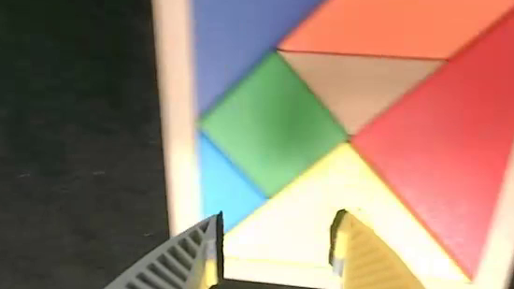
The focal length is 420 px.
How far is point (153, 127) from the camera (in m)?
0.148
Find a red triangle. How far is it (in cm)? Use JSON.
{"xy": [439, 146], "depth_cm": 13.7}
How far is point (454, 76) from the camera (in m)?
0.128
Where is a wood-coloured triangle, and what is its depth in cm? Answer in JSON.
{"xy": [357, 87], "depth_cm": 13.3}
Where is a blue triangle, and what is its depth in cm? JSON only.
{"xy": [249, 1], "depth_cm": 12.7}
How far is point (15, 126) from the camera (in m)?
0.156
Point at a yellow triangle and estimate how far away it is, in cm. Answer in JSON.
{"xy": [284, 234], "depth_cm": 15.7}
